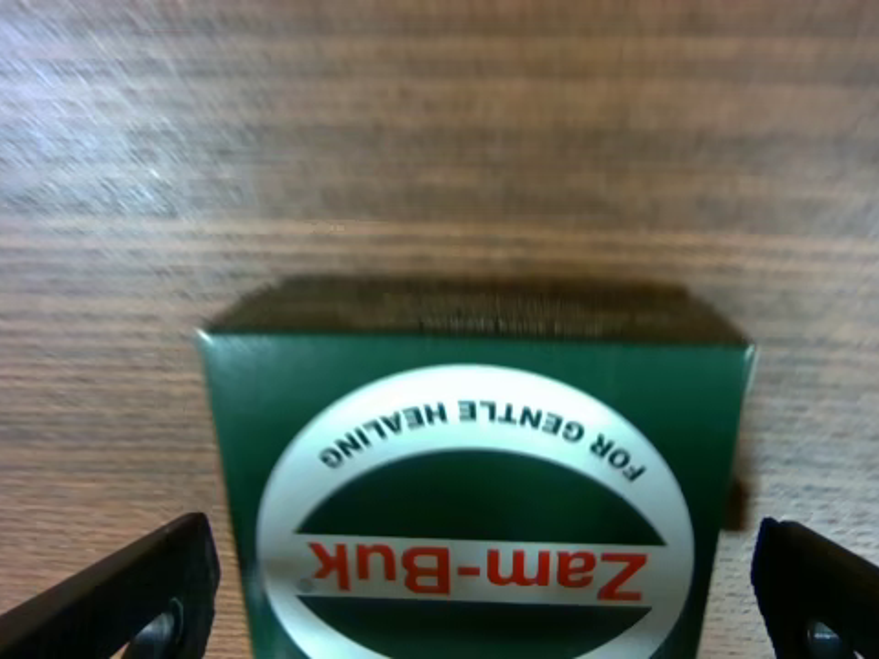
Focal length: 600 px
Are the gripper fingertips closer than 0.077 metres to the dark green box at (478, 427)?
Yes
